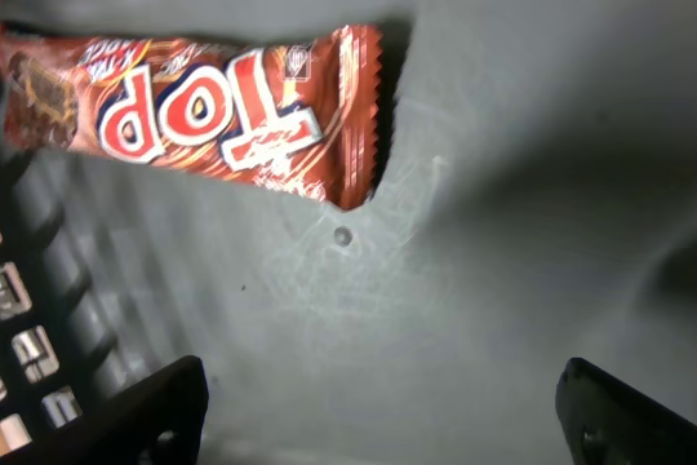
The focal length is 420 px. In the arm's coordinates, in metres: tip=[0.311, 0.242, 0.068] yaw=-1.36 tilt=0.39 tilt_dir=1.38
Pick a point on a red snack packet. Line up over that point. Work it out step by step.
Red snack packet: pixel (251, 115)
Where the gripper would land: (427, 296)
Gap right in the picture ~ -0.051 m
Gap up in the picture ~ 0.056 m
Picture right, in the arm's axes = (cos(yaw), sin(yaw)) = (cos(-1.36), sin(-1.36)) = (0.209, -0.978)
Picture up, in the arm's axes = (-sin(yaw), cos(yaw)) = (0.978, 0.209)
Move = gap right * picture right + gap up * picture up = -0.051 * (0.209, -0.978) + 0.056 * (0.978, 0.209) = (0.044, 0.062) m
Goal = tip + move = (0.311, 0.242) + (0.044, 0.062) = (0.355, 0.304) m
Length of the move = sqrt(0.044**2 + 0.062**2) = 0.076 m
Lined up before moving (within 0.02 m)? 0.076 >= 0.02, so no
